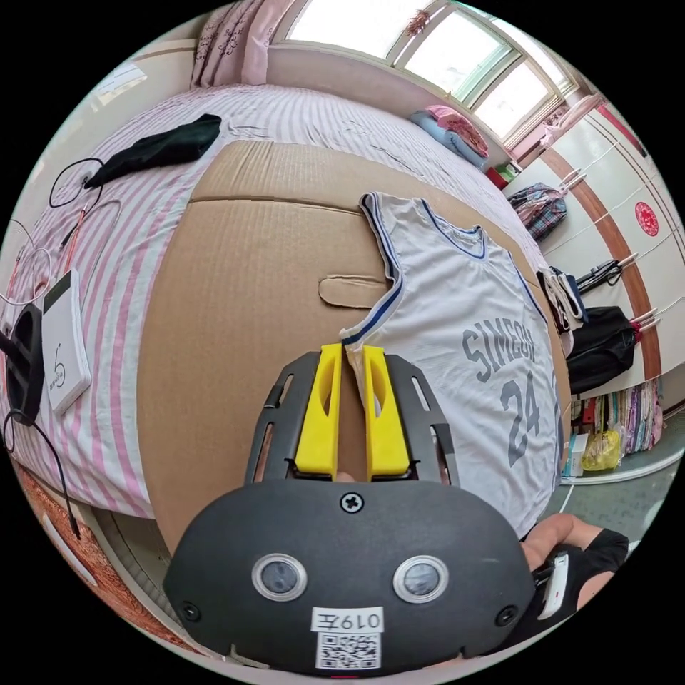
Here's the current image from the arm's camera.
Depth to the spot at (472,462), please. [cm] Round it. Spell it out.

twenty centimetres

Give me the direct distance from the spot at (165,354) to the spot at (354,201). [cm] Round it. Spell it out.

thirty-two centimetres

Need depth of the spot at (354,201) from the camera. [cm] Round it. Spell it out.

twenty-seven centimetres

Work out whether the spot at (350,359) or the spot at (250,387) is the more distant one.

the spot at (350,359)

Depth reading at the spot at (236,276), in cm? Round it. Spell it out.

eighteen centimetres

